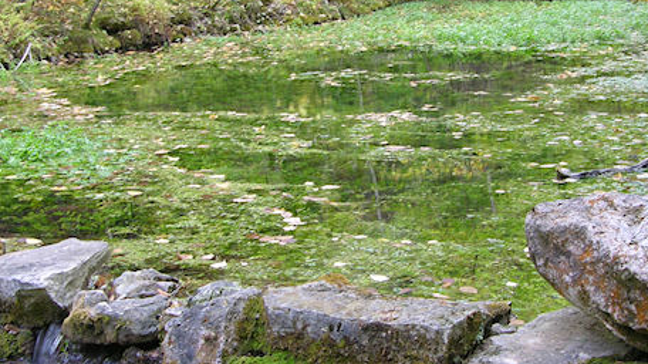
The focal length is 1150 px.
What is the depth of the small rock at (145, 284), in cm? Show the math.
Edge pixels: (110, 286), (178, 281)
Real size ≈ 24.5 cm
Apparent size = √((178 − 110)² + (286 − 281)²) = 68 px
Distance from the camera = focal length × real size / apparent size = 1150 × 24.5 / 68 = 414.3 cm
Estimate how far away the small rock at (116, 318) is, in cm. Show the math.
Edge pixels: (67, 316), (163, 323)
Real size ≈ 29.8 cm
Apparent size = √((163 − 67)² + (323 − 316)²) = 96 px
Distance from the camera = focal length × real size / apparent size = 1150 × 29.8 / 96 = 357.0 cm
